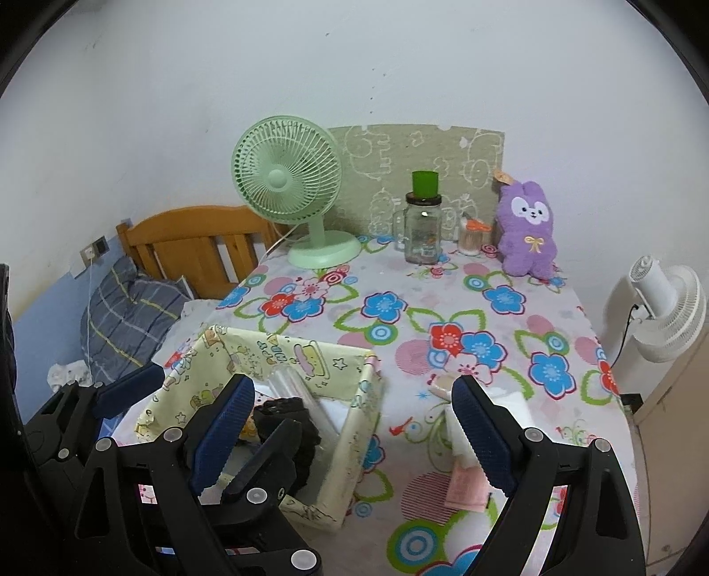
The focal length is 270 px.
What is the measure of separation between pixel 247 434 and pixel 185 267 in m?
0.944

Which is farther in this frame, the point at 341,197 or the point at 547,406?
the point at 341,197

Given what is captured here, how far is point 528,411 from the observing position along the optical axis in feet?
0.709

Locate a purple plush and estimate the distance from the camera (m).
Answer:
(527, 229), 0.457 m

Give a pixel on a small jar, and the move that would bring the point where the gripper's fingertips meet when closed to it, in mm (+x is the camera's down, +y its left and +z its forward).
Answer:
(469,239), offset (-178, -257, 423)

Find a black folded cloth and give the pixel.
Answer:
(288,412)

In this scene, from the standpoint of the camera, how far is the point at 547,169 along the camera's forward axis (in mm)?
459

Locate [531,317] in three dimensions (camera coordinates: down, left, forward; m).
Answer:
(0.024, -0.301, 0.389)

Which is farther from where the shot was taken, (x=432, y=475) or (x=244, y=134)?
(x=244, y=134)

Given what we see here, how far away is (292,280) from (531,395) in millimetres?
475

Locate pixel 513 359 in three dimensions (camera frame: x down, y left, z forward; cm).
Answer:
(7.7, -22.6, 32.9)

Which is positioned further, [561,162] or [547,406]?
[561,162]

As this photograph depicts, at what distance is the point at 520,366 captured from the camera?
317 millimetres

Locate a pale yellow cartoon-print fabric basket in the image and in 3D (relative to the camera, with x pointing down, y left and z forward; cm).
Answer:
(284,349), at (4.7, 7.0, 27.2)

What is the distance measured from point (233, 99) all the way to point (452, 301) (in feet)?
2.469

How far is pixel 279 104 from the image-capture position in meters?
0.538

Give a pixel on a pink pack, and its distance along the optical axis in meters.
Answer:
[465,487], 0.191 meters

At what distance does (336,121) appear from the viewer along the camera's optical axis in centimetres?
54.4

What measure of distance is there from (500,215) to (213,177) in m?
0.804

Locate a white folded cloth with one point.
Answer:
[514, 406]

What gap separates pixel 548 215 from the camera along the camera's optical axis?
0.452 metres

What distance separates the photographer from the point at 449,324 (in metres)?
0.401

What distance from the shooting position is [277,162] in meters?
0.410
